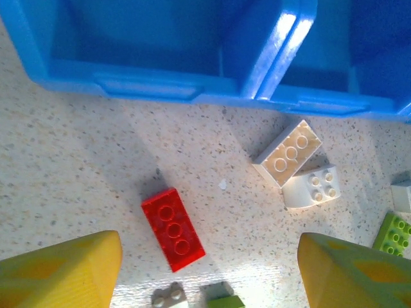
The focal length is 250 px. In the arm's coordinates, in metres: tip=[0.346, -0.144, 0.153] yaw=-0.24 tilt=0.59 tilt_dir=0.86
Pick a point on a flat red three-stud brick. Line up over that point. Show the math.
Flat red three-stud brick: pixel (174, 229)
Where the gripper would land: (168, 201)
Error right in the picture: about 0.006 m
Error up in the picture: about -0.023 m
Picture right, in the arm's axes = (cos(yaw), sin(yaw)) = (cos(-0.24), sin(-0.24)) = (0.971, -0.238)
Picture up, in the arm's axes = (-sin(yaw), cos(yaw)) = (0.238, 0.971)
Move = error right * picture right + error up * picture up = 0.006 * (0.971, -0.238) + (-0.023) * (0.238, 0.971) = (0.000, -0.024) m
Goal = tip + move = (0.346, -0.144) + (0.000, -0.024) = (0.346, -0.168) m
Distance to move = sqrt(0.000^2 + (-0.024)^2) = 0.024 m
Lined up already (within 0.02 m)? 0.024 >= 0.02, so no
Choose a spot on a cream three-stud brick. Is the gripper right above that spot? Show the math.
Cream three-stud brick: pixel (289, 155)
Where the gripper would land: (168, 201)
Error right in the picture: about 0.114 m
Error up in the picture: about 0.040 m
Picture right, in the arm's axes = (cos(yaw), sin(yaw)) = (cos(-0.24), sin(-0.24)) = (0.971, -0.238)
Picture up, in the arm's axes = (-sin(yaw), cos(yaw)) = (0.238, 0.971)
Move = error right * picture right + error up * picture up = 0.114 * (0.971, -0.238) + 0.040 * (0.238, 0.971) = (0.120, 0.012) m
Goal = tip + move = (0.346, -0.144) + (0.120, 0.012) = (0.466, -0.132) m
Distance to move = sqrt(0.120^2 + 0.012^2) = 0.121 m
Lined up (within 0.02 m)? 0.121 >= 0.02, so no
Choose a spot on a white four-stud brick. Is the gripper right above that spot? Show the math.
White four-stud brick: pixel (311, 187)
Where the gripper would land: (168, 201)
Error right in the picture: about 0.140 m
Error up in the picture: about 0.009 m
Picture right, in the arm's axes = (cos(yaw), sin(yaw)) = (cos(-0.24), sin(-0.24)) = (0.971, -0.238)
Picture up, in the arm's axes = (-sin(yaw), cos(yaw)) = (0.238, 0.971)
Move = error right * picture right + error up * picture up = 0.140 * (0.971, -0.238) + 0.009 * (0.238, 0.971) = (0.138, -0.025) m
Goal = tip + move = (0.346, -0.144) + (0.138, -0.025) = (0.484, -0.169) m
Distance to move = sqrt(0.138^2 + (-0.025)^2) = 0.140 m
Lined up (within 0.02 m)? 0.140 >= 0.02, so no
